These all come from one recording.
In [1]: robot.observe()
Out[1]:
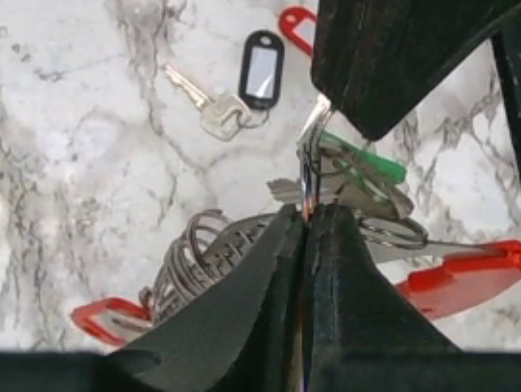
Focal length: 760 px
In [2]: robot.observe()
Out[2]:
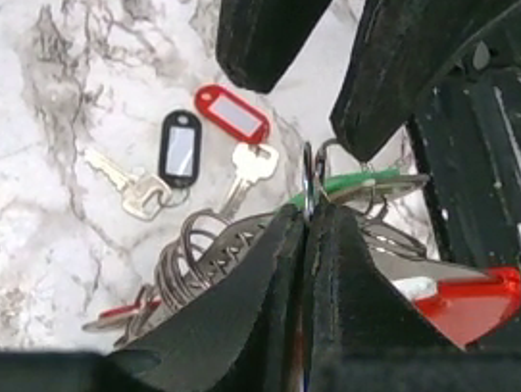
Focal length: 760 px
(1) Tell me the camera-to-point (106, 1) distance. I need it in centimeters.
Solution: about 46 cm
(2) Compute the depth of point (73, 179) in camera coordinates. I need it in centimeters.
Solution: about 41 cm
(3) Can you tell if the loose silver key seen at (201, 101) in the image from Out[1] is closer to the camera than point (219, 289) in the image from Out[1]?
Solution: no
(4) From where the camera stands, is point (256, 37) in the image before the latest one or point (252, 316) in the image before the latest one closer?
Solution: point (252, 316) in the image before the latest one
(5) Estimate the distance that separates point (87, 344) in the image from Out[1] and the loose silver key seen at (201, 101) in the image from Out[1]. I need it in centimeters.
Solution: about 13 cm
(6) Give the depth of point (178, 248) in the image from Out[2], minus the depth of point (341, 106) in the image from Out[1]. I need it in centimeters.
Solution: 27 cm
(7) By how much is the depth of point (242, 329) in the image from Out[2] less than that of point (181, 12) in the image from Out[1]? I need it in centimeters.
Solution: 33 cm
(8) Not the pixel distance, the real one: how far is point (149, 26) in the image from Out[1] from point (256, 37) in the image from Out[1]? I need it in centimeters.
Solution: about 6 cm
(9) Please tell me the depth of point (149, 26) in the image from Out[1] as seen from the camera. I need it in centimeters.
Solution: about 41 cm
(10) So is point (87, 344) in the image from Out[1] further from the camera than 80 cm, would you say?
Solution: no
